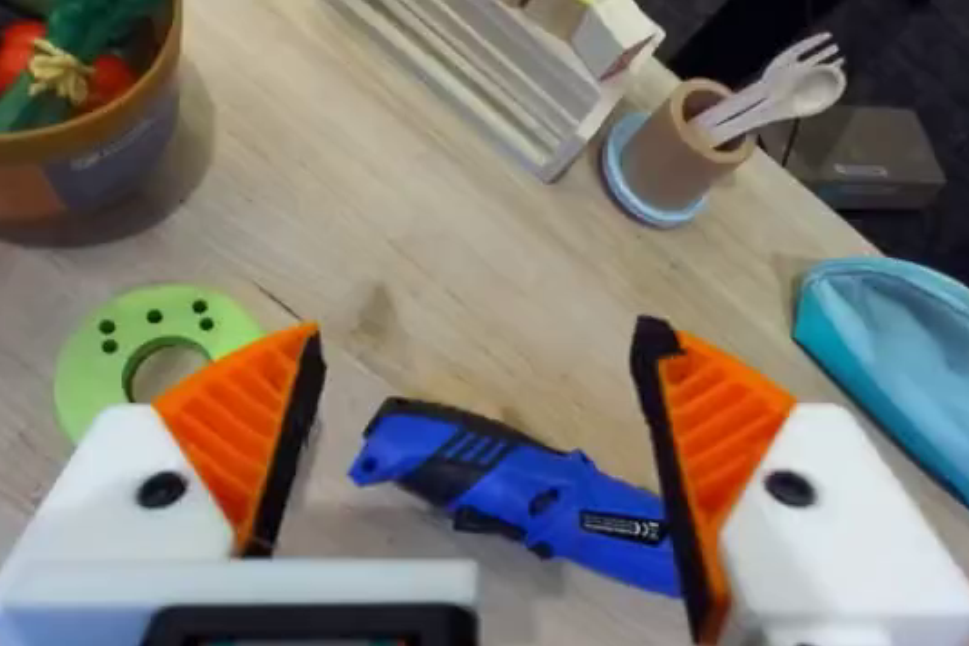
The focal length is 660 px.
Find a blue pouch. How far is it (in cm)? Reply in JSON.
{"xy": [910, 342], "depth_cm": 40.9}
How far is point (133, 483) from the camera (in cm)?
11.6
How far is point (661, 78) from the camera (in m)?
0.477
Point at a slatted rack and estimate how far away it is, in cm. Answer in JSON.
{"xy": [474, 60], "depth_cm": 39.3}
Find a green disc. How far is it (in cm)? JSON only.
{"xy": [149, 351], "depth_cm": 29.6}
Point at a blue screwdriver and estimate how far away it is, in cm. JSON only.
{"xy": [519, 496], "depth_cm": 30.7}
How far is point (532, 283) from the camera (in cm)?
38.9
